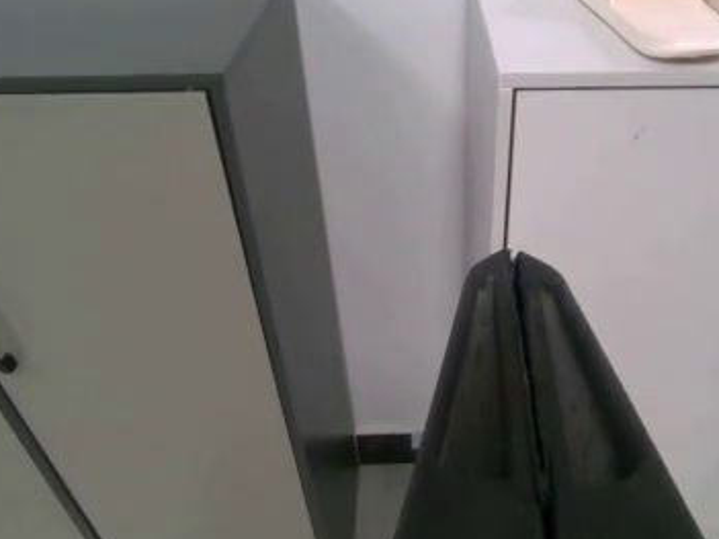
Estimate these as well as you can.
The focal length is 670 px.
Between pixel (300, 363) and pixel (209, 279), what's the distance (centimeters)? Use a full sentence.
Pixel (300, 363) and pixel (209, 279) sit about 14.4 centimetres from each other.
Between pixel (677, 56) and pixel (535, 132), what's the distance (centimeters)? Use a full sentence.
Pixel (677, 56) and pixel (535, 132) sit about 9.4 centimetres from each other.
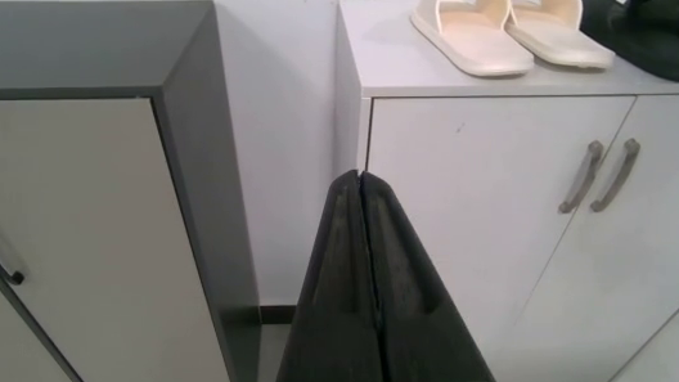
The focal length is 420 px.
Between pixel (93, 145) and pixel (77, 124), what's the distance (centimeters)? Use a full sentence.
Pixel (93, 145) and pixel (77, 124) sit about 2.3 centimetres from each other.
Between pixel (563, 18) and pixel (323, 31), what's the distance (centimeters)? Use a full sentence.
Pixel (563, 18) and pixel (323, 31) sit about 27.7 centimetres from each other.
